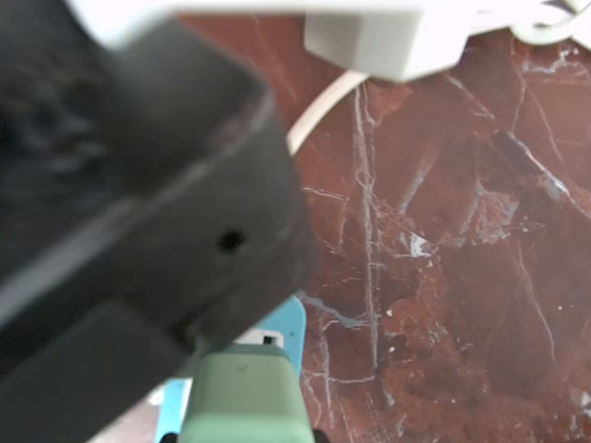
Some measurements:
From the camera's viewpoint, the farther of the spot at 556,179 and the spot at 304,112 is the spot at 556,179.
